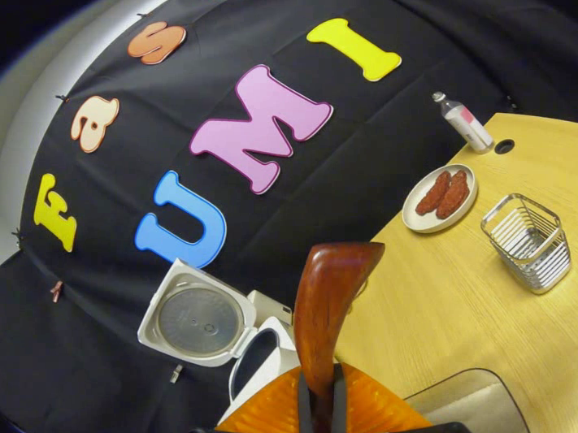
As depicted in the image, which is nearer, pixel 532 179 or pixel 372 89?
pixel 532 179

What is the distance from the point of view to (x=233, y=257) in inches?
33.42

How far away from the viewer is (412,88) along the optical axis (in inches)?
25.00

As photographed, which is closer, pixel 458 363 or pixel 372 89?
pixel 458 363

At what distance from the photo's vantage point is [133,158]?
0.755 metres

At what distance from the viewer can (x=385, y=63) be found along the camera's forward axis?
2.026ft

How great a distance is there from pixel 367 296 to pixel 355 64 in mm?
729

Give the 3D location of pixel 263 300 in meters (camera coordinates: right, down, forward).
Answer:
(-0.080, 0.280, 0.739)

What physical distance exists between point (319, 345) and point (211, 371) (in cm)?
106.6

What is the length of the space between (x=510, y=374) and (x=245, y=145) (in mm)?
817

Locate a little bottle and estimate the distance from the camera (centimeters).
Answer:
[463, 122], 43.1 centimeters

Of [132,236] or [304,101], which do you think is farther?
[132,236]

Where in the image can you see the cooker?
[254, 359]

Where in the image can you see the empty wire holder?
[528, 241]

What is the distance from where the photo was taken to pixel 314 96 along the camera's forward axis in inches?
26.62

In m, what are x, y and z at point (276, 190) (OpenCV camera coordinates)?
(-0.037, -0.089, 0.782)

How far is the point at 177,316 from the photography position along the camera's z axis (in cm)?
48.3

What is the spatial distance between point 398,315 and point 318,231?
44.1 cm

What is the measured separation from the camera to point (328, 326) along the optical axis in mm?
95

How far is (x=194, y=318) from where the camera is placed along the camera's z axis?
50.1 cm

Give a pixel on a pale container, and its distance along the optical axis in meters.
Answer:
(197, 319), 0.505 meters
